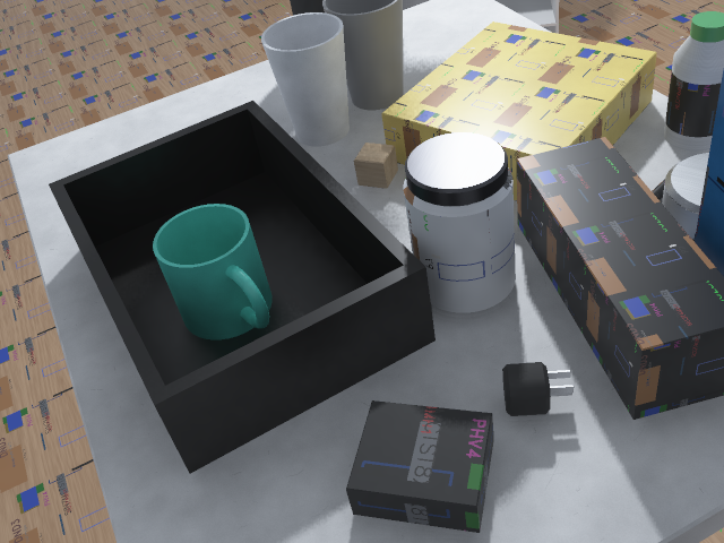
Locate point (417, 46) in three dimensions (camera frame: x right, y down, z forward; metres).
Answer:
(0.066, -0.266, 0.945)

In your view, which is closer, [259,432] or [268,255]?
[259,432]

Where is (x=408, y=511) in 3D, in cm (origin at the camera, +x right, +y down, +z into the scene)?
(2.8, 14.5, 48.1)

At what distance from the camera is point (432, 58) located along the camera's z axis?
919 millimetres

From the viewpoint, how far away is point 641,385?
497mm

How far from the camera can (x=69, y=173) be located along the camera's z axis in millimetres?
852

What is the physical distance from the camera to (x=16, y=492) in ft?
5.51

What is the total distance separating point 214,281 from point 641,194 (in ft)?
1.04

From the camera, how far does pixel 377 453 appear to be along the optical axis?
496 mm

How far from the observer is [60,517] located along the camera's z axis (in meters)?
1.62

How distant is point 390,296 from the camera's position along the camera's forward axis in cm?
54.7

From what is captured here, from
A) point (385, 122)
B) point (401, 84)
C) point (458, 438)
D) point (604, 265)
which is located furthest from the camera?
point (401, 84)

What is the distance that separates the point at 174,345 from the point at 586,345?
12.38 inches

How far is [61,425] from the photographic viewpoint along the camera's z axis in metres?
1.80

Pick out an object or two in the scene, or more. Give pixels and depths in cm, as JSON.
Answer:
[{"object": "cup", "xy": [371, 50], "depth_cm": 79.9}, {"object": "box", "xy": [422, 465], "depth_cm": 48.5}, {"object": "plug", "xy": [532, 388], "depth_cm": 51.5}, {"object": "bottle", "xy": [696, 84], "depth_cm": 67.7}]

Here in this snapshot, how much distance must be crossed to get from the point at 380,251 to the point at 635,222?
0.591 feet

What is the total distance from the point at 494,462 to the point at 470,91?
1.233 feet

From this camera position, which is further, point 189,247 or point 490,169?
point 189,247
